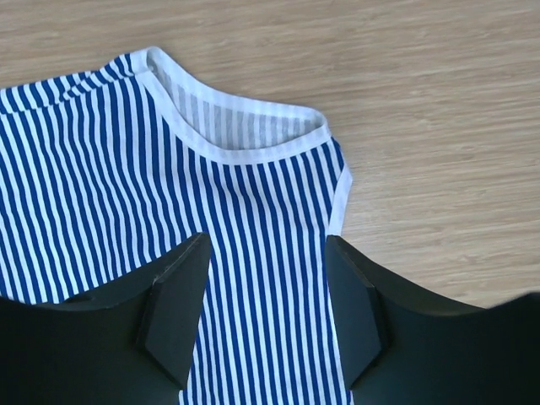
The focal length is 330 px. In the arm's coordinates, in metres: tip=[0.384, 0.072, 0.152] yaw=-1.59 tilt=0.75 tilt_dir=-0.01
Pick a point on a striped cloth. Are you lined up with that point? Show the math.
Striped cloth: pixel (128, 158)
Where the gripper would land if lowered vertically: (269, 204)
Offset right in the picture ≈ -0.117 m
Offset up in the picture ≈ 0.039 m
Picture right, in the arm's axes = (cos(yaw), sin(yaw)) = (cos(-1.59), sin(-1.59)) = (-0.019, -1.000)
Picture up, in the arm's axes = (-sin(yaw), cos(yaw)) = (1.000, -0.019)
Move = offset right × picture right + offset up × picture up = -0.117 × (-0.019, -1.000) + 0.039 × (1.000, -0.019) = (0.041, 0.116) m
Goal = tip + move = (0.384, 0.072) + (0.041, 0.116) = (0.425, 0.188) m
Length of the move = √(0.041² + 0.116²) = 0.123 m
Lined up (within 0.02 m)? 0.123 ≥ 0.02, so no
